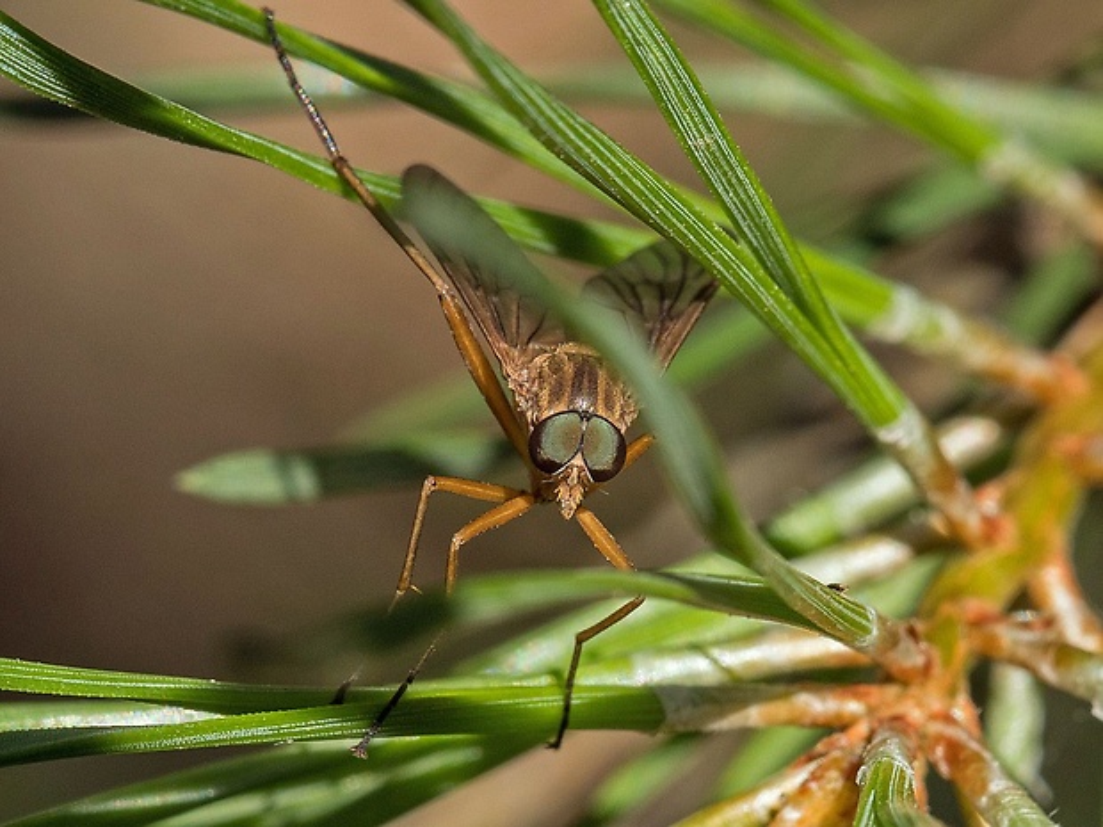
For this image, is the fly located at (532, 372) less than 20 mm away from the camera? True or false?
False.
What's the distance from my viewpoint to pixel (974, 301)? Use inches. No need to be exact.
2 in.
